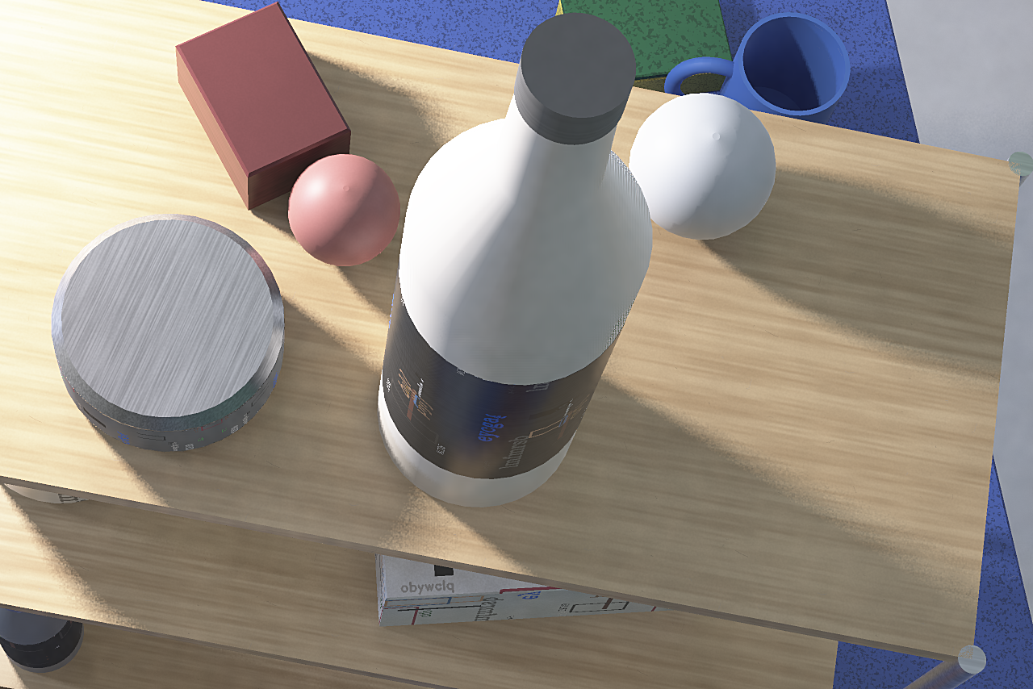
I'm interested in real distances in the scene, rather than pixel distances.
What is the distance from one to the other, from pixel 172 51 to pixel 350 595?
0.303 meters

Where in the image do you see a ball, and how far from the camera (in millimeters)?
(344,210), 844 millimeters

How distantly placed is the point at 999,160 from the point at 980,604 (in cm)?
51.9

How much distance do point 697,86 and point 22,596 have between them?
599mm

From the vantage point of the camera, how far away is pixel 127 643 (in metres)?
1.305

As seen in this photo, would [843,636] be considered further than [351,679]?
No

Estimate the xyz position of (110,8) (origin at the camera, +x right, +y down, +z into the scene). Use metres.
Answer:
(-0.162, -0.134, 0.906)

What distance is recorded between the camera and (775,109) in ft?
4.463

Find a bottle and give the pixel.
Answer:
[516, 276]

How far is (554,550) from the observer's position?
0.852 meters

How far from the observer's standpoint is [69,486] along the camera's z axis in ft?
2.759

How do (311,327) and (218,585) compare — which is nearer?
(311,327)

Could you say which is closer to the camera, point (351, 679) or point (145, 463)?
point (145, 463)

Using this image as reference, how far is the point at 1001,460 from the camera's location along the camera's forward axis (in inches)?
90.38

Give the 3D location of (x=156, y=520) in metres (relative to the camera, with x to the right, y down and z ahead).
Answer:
(-0.173, 0.084, 1.085)

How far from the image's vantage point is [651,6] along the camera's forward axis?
1447mm

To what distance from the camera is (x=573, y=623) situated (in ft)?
3.577

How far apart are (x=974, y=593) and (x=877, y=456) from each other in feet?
0.209

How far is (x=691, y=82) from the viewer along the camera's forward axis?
57.22 inches
